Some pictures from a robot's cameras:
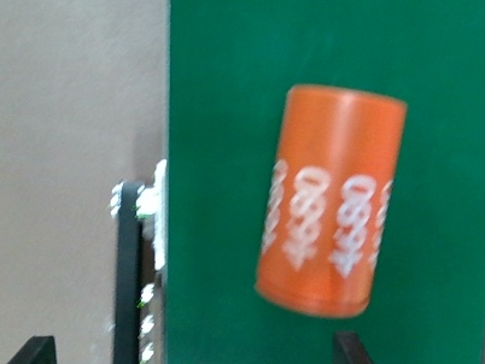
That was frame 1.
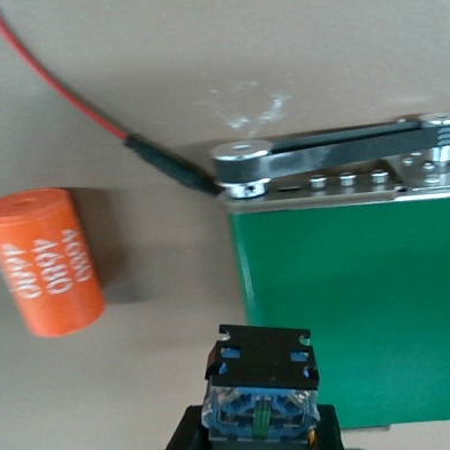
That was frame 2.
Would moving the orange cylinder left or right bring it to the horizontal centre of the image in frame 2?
Right.
